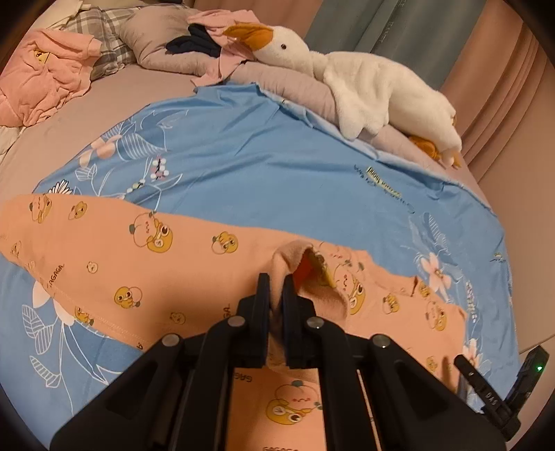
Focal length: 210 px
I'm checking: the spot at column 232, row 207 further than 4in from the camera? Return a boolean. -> True
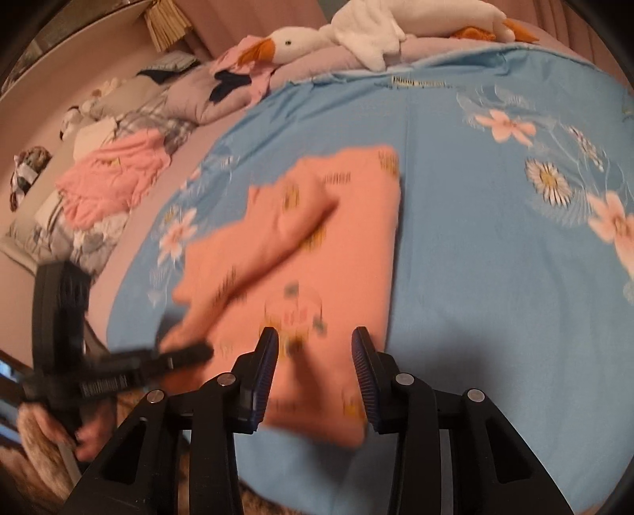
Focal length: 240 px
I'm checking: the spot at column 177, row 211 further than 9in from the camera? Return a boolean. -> True
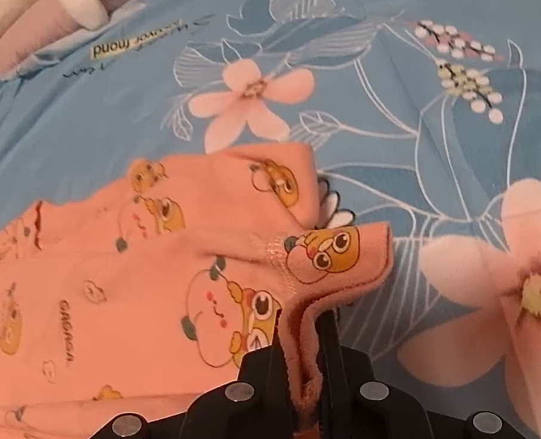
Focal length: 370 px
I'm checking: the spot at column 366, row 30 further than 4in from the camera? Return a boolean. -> True
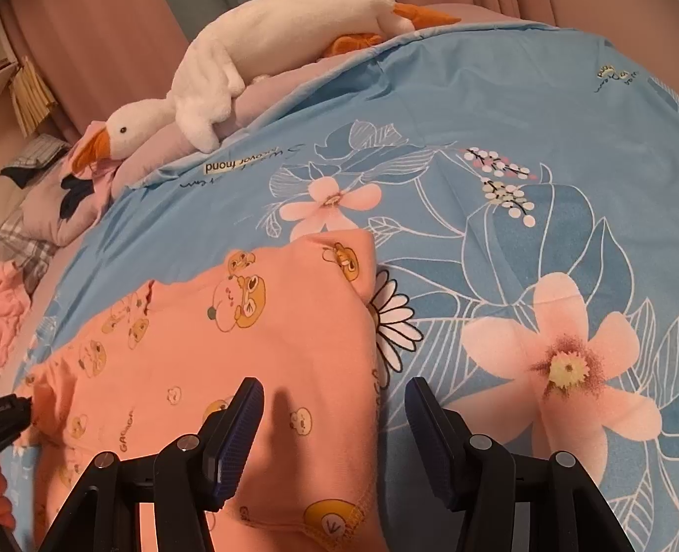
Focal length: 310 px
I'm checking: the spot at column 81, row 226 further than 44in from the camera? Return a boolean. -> False
